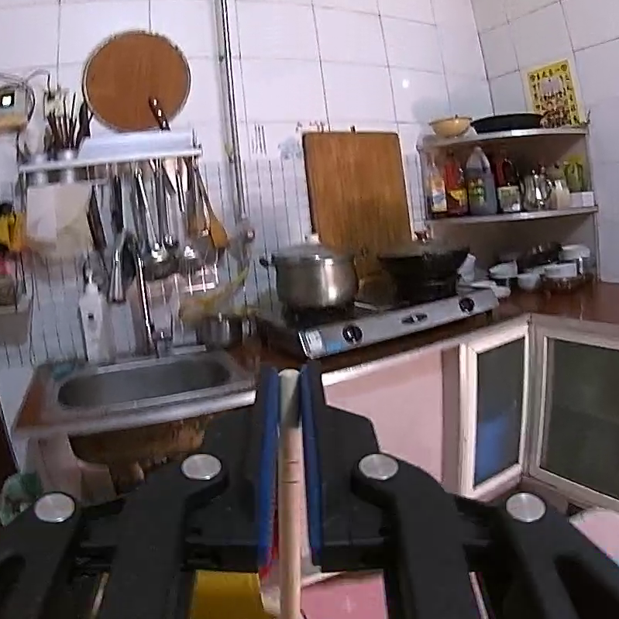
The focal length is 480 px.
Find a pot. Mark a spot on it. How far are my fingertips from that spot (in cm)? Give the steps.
Where the fingertips would meet: pixel (289, 381), depth ≈ 12.9 cm
Pot: pixel (316, 277), depth ≈ 132.8 cm
Ahead = object depth - fingertip depth = 132.8 - 12.9 = 119.9 cm
Right of the fingertips ≈ 8.4 cm
Down from the fingertips ≈ 4.1 cm
Distance = √(ahead² + right² + down²) = √(119.9² + 8.4² + 4.1²) = 120.3 cm
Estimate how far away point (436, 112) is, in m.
2.009
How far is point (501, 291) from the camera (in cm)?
166.2
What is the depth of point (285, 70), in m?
1.718
